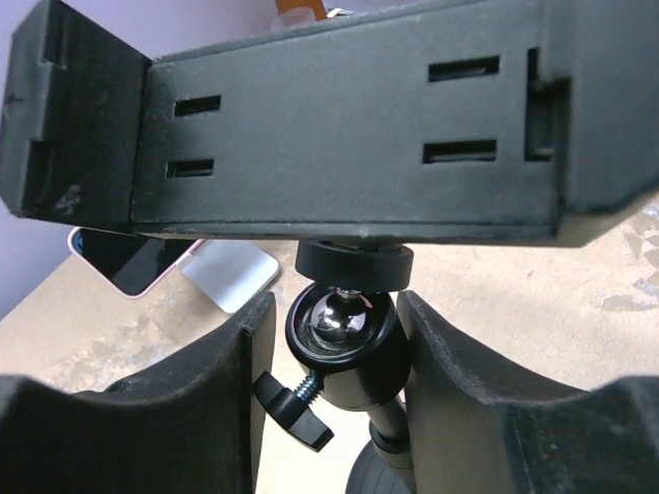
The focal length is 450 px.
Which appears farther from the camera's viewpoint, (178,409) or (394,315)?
(394,315)

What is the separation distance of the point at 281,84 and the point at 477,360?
64 mm

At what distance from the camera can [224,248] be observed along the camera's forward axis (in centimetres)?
45.1

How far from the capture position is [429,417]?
0.311ft

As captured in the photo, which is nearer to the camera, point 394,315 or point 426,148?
point 426,148

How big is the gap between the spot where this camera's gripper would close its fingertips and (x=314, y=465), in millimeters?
203

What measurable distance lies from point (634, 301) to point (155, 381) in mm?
330

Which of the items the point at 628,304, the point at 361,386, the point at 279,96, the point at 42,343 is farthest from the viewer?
the point at 42,343

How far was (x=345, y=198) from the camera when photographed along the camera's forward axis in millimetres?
72

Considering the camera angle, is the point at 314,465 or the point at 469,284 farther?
the point at 469,284

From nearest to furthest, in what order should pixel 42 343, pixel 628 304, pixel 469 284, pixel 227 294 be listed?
pixel 628 304 < pixel 469 284 < pixel 227 294 < pixel 42 343

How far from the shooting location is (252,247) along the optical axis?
17.30 inches

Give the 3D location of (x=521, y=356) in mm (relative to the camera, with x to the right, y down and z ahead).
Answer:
(133, 76, 304)

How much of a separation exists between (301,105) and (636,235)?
34.7 centimetres

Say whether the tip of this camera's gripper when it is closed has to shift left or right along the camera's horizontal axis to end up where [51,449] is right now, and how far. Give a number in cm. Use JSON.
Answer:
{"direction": "left", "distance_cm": 2.7}

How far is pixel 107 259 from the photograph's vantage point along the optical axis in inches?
14.18

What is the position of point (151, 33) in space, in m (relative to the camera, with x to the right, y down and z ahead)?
(-0.213, -0.257, 0.544)

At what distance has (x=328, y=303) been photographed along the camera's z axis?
10.5cm

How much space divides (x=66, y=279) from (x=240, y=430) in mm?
508

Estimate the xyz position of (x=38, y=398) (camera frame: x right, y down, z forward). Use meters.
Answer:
(-0.025, 0.013, 0.038)

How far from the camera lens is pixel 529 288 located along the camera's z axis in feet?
1.088

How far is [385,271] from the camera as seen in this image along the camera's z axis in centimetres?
9.4

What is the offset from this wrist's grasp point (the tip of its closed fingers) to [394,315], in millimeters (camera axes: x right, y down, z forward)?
(13, -2, -45)

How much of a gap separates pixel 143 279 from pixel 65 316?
0.584ft

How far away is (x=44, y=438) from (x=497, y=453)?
0.164ft

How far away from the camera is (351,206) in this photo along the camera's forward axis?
0.234ft

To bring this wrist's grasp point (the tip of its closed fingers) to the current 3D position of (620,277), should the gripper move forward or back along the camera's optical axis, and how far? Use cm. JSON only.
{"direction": "forward", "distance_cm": 16.5}
